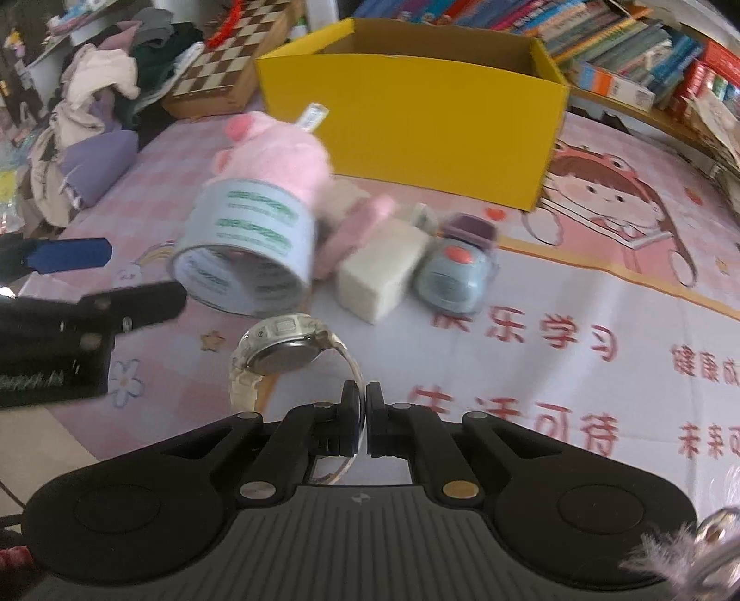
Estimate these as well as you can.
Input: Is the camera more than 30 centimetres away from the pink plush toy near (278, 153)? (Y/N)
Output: N.
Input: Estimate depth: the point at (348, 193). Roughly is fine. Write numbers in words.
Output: Twenty-four centimetres.
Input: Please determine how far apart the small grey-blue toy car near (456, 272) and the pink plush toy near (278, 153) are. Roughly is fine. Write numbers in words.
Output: Twelve centimetres.
